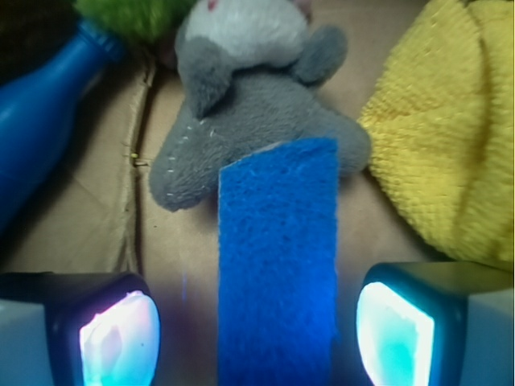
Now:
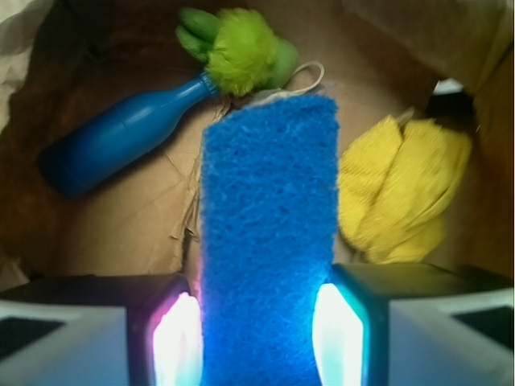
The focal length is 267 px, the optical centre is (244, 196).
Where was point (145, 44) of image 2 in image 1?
[23, 30]
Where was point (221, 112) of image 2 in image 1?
[144, 83]
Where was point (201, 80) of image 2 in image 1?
[81, 32]
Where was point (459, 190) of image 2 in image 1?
out of view
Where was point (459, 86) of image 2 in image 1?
out of view
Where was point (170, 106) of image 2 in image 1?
[42, 95]
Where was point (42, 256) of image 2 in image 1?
out of view
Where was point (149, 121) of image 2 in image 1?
[11, 130]
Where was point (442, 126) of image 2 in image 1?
out of view
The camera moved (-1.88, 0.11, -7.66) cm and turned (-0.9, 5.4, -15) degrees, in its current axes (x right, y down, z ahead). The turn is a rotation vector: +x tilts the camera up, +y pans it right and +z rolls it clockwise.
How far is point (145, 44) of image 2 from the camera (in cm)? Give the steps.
Match in image 1: (23, 30)
Lens distortion: too large to triangulate
Estimated depth ≈ 17.1 cm
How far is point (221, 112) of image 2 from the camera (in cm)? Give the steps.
Match in image 1: (144, 83)
Lens distortion: small
Corrected for the turn = (144, 83) rotated by (0.9, -5.4, 15) degrees = (149, 48)
Disparity in x = 149 - 221 = -72 px
Pixels from centre = 149 - 244 = -95 px
Depth = (focal length × move right - pixels from centre × move ahead) / disparity = (267 × (-1.88) - (-95) × (-7.66)) / (-72) = (-501.96 - 727.7) / (-72) = -1229.66 / (-72) = 17.1 cm
